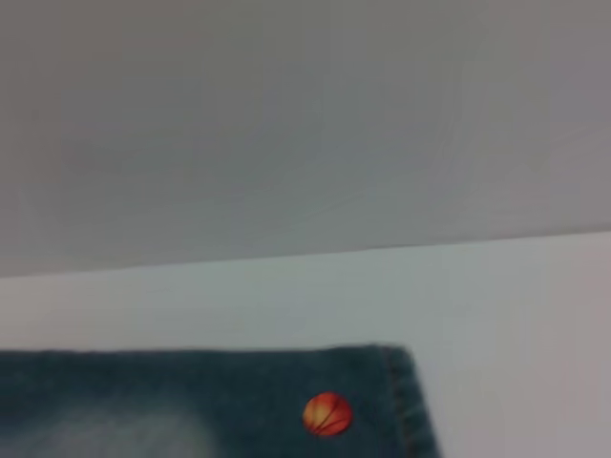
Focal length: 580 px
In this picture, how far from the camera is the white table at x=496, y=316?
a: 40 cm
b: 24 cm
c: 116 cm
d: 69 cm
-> a
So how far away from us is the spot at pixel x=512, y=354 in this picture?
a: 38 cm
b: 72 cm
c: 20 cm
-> a
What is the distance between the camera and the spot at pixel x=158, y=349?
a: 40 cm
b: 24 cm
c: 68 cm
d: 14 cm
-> a
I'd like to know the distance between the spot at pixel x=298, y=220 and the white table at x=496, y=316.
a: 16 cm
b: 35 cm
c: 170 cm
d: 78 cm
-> a
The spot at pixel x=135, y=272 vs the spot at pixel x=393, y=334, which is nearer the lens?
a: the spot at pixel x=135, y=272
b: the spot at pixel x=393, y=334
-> b
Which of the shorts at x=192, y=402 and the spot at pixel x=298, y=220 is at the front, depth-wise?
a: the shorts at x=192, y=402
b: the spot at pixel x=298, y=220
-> a
